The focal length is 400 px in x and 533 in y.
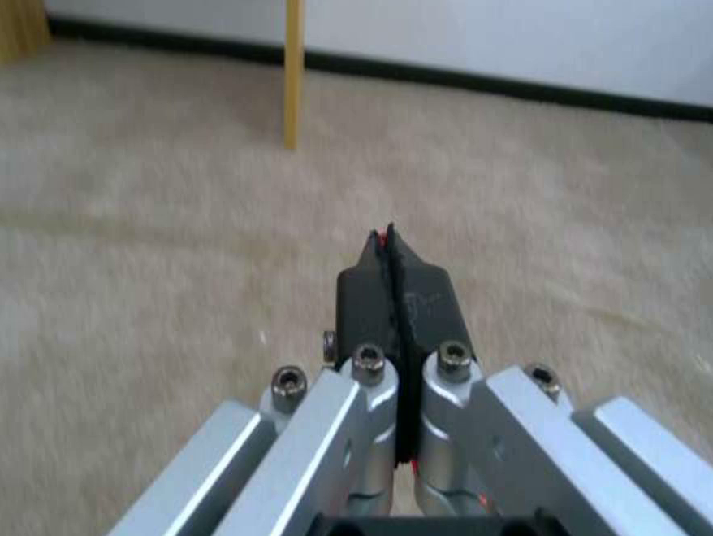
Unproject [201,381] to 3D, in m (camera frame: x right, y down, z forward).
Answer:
(-0.189, 0.103, 0.481)

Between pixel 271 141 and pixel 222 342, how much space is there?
519mm

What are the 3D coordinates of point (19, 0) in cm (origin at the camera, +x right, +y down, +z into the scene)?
(-91.3, -54.4, 104.6)

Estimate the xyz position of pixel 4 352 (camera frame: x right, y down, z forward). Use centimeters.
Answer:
(-42.5, 7.6, 46.9)

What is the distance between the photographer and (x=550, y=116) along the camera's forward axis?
4.343ft

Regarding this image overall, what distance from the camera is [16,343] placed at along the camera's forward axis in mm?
480

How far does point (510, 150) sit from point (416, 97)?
34.7 cm

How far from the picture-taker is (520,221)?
84.7cm

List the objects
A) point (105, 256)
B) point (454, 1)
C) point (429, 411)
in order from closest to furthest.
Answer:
point (429, 411)
point (105, 256)
point (454, 1)

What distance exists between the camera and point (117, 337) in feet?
1.661

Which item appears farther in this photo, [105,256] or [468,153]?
[468,153]

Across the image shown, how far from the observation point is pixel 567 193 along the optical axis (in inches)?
37.89

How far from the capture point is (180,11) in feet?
3.764

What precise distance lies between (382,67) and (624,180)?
0.732m

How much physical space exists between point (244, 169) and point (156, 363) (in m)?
0.432

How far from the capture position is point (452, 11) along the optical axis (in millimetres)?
1188

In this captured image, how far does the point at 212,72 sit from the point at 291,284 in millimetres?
828

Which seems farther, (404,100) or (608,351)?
(404,100)

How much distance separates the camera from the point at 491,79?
1294 mm

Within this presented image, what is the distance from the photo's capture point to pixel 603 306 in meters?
0.687

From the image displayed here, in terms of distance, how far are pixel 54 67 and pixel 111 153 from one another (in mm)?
485

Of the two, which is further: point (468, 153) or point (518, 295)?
point (468, 153)

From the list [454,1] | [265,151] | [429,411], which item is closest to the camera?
[429,411]
